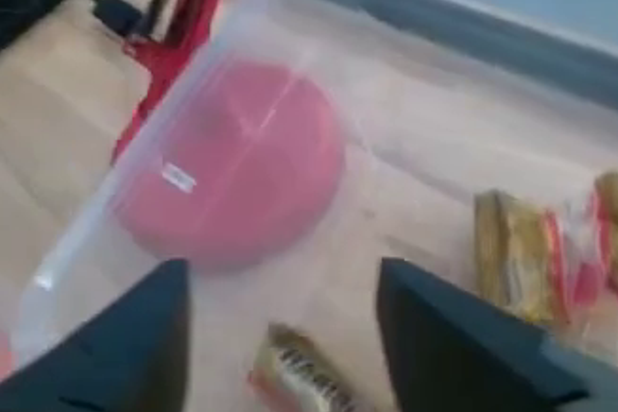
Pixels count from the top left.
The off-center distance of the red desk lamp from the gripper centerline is 1.4 cm left.
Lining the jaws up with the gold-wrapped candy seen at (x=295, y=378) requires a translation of 1.8 cm right and 13.4 cm down.
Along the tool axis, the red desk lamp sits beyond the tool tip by 22.9 cm.
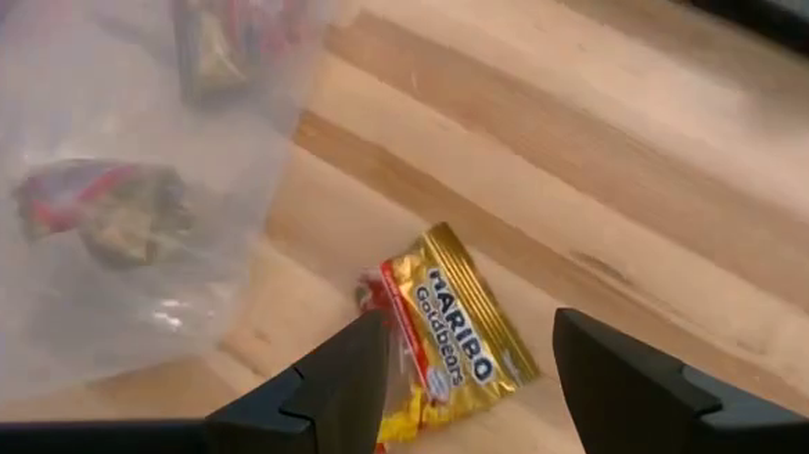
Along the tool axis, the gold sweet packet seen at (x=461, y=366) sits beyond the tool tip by 5.5 cm.
